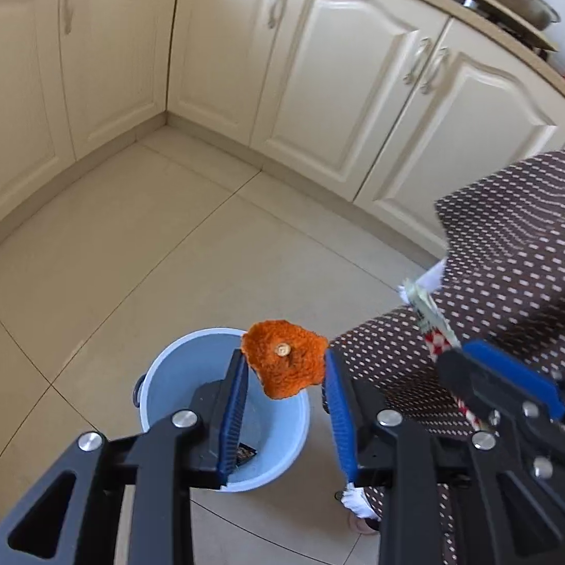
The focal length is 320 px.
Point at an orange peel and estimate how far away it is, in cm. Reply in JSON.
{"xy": [284, 365], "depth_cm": 11.7}
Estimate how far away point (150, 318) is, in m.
0.70
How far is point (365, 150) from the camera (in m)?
0.82
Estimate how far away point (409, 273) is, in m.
0.99
